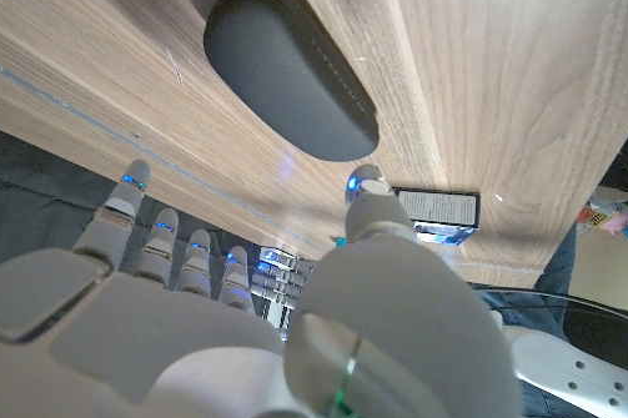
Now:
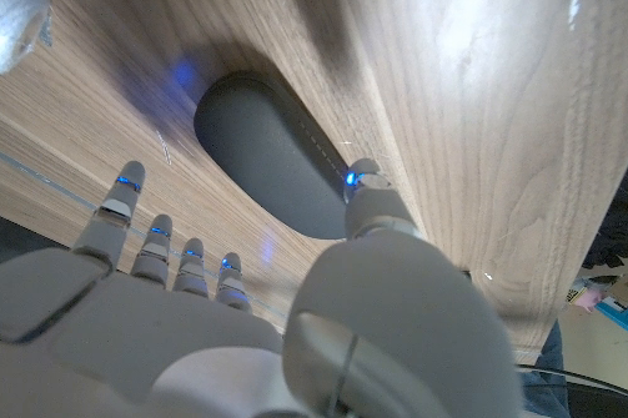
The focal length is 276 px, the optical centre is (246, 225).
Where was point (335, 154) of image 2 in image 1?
[348, 71]
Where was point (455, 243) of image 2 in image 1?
[467, 165]
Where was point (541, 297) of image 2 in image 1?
[550, 218]
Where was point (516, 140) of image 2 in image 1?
[543, 52]
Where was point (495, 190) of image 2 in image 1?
[514, 108]
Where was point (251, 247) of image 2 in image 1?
[264, 170]
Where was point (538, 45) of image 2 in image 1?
out of view
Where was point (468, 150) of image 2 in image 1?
[490, 64]
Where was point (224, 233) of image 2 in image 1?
[238, 157]
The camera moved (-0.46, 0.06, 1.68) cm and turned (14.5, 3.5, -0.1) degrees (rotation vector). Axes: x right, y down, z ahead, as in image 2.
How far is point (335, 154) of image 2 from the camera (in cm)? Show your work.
In image 1: (348, 71)
Lens distortion: small, but non-square pixels can throw off triangulation
Depth ≈ 19.3 cm
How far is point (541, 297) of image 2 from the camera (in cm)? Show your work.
In image 1: (550, 218)
Lens distortion: small
With the camera's turn undone = (550, 218) rotated by (-14.5, -3.5, 0.1) degrees = (522, 288)
Disparity in x = 522 − 541 = -19 px
Pixels from centre = 522 − 246 = 276 px
Depth = (focal length × move right − pixels from centre × move ahead) ÷ disparity = (276 × (-0.46) − 276 × 1.68) ÷ (-19) = (-126.96 − 463.68) ÷ (-19) = -590.64 ÷ (-19) = 31.1 cm
